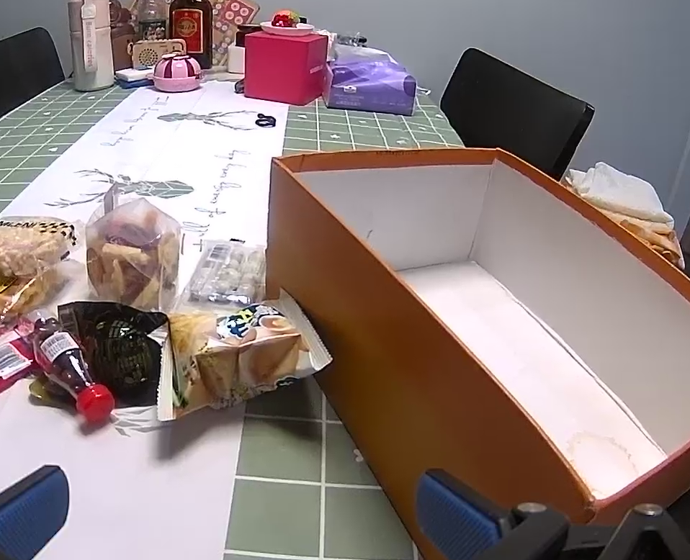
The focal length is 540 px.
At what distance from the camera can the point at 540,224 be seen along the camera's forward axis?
0.421m

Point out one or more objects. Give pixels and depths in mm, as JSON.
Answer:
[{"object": "orange box", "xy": [397, 327], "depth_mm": 249}]

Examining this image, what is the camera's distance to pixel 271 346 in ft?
0.966

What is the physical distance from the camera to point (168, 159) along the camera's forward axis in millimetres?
632

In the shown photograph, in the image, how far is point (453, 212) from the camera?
0.463 meters

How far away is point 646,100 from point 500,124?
661mm

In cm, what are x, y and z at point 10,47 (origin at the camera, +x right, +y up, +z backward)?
(-64.1, 49.9, -86.6)

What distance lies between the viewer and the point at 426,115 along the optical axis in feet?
3.076

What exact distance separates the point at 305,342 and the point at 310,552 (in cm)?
11.4

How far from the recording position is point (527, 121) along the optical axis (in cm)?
80.1

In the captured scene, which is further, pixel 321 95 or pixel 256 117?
pixel 321 95

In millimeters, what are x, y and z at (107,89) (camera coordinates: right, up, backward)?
(-437, 380, -924)

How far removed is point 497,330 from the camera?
420 mm

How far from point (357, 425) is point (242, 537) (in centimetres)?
9.2

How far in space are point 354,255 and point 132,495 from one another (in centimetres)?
17.1

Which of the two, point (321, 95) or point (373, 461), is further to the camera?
point (321, 95)

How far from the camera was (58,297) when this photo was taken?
1.239ft

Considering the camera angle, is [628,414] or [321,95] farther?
[321,95]
